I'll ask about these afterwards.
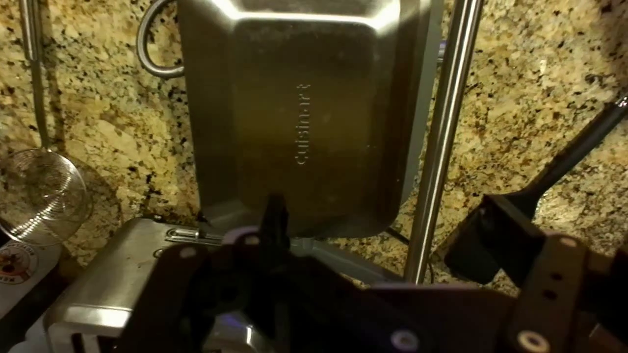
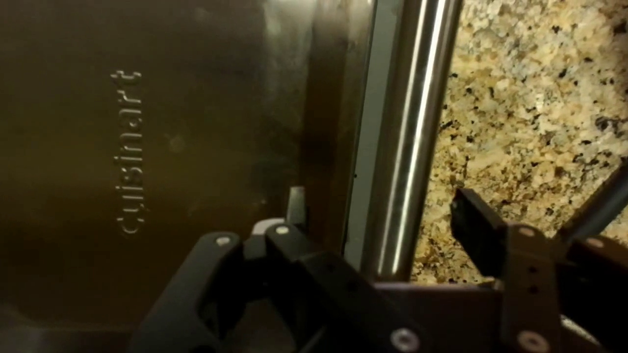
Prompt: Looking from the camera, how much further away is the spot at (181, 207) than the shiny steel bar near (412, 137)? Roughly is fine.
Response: 59 millimetres.

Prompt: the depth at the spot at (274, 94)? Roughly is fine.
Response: 168 millimetres.

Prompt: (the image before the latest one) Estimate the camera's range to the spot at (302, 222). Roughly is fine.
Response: 387 millimetres.

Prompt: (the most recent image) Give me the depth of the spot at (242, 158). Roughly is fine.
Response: 173 millimetres.

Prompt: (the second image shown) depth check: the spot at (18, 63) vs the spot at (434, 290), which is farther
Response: The spot at (18, 63).

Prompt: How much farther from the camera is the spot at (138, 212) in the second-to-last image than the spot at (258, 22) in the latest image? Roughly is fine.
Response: 407 millimetres.

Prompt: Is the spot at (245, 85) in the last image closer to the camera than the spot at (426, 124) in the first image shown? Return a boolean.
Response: True

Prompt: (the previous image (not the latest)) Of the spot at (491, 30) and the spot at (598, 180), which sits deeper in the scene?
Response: The spot at (598, 180).

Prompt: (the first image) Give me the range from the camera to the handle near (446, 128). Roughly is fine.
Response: 279 millimetres.

